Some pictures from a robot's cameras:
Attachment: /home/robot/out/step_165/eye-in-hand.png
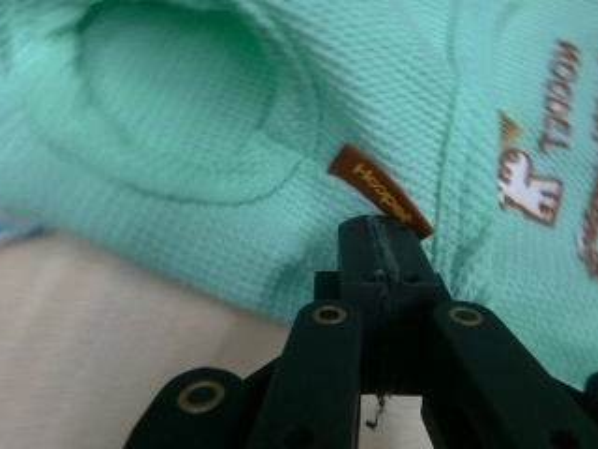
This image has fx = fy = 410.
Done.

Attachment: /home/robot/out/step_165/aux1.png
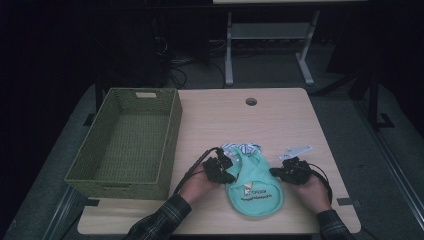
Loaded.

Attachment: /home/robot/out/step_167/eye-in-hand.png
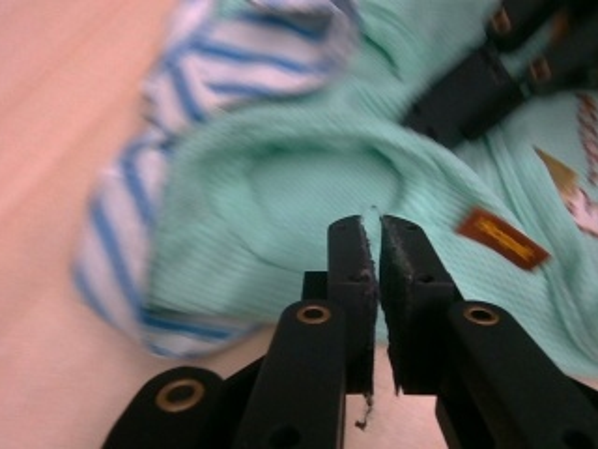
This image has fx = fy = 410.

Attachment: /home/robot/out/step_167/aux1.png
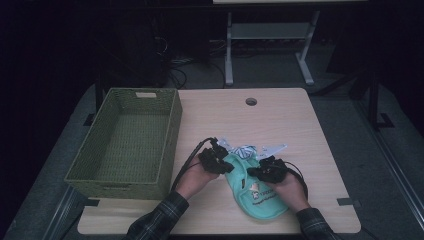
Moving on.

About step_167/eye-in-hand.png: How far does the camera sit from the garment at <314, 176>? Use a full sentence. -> The garment at <314, 176> sits 13.7 cm from the camera.
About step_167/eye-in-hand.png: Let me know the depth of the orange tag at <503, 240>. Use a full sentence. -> The orange tag at <503, 240> lies at roughly 12.9 cm from the camera.
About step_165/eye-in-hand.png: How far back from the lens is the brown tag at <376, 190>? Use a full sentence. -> The camera's distance to the brown tag at <376, 190> comes out to 9.7 cm.
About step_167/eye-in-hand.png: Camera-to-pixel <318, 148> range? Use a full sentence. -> As far as I can tell, pixel <318, 148> is 13.4 cm from the camera.
